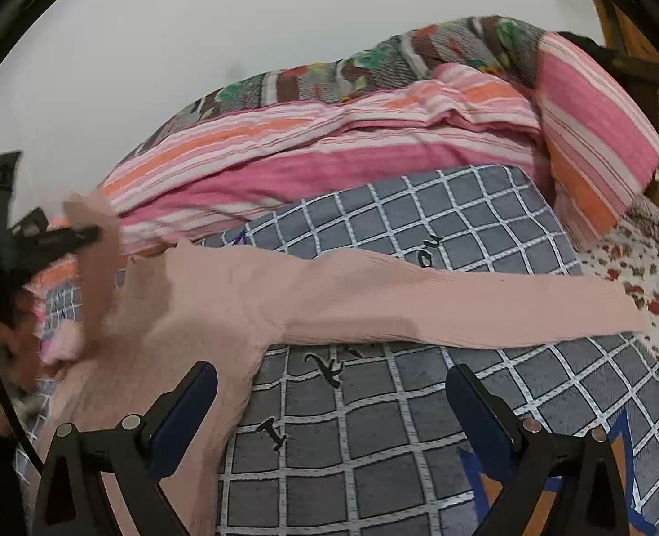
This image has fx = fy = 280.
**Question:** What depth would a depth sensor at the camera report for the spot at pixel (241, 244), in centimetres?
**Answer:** ~36.7 centimetres

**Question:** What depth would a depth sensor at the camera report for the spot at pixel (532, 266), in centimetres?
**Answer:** ~23.0 centimetres

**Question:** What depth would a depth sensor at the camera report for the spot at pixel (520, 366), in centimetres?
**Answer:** ~15.7 centimetres

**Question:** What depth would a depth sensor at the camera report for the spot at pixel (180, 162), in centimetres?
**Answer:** ~37.0 centimetres

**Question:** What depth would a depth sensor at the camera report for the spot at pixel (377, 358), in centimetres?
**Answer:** ~19.9 centimetres

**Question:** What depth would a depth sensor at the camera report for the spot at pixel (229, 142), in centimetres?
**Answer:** ~36.7 centimetres

